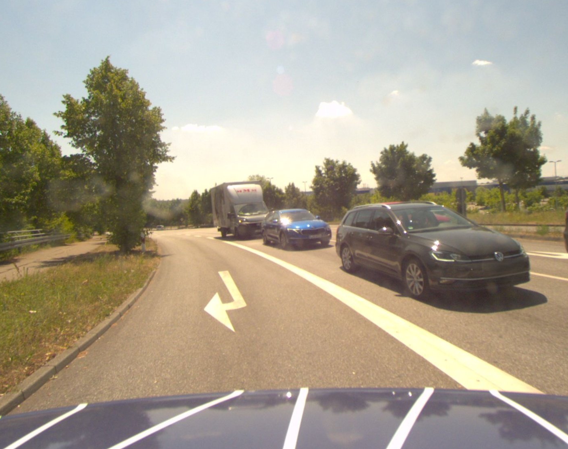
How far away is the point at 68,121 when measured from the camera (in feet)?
49.3

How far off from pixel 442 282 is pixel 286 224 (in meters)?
9.09

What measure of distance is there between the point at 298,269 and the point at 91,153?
12.9 m

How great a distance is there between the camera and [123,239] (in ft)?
53.8

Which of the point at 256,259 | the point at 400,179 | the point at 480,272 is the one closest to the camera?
the point at 480,272

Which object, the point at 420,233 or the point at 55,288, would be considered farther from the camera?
the point at 55,288

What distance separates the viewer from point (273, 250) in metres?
14.7

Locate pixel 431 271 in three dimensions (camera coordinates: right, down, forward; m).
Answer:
(2.17, 0.68, 5.30)

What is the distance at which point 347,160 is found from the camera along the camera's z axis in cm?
4928

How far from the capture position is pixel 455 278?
5.19 meters

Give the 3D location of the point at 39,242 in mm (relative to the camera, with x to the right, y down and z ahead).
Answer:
(-13167, 924, 20941)

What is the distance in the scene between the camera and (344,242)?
8.24m

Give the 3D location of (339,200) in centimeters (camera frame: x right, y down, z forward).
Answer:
(775, -335, 4943)

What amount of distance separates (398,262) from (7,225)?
1628 centimetres

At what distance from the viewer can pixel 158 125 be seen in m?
16.5

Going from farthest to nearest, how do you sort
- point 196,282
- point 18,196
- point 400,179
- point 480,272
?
1. point 400,179
2. point 18,196
3. point 196,282
4. point 480,272

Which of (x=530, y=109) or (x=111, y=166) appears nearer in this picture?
(x=111, y=166)

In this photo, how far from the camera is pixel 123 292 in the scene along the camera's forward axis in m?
7.91

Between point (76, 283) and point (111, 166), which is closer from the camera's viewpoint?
point (76, 283)

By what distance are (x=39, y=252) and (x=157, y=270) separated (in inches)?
517

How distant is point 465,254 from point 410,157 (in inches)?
1444

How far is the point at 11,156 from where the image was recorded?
15.4m

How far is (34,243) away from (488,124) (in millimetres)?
31215
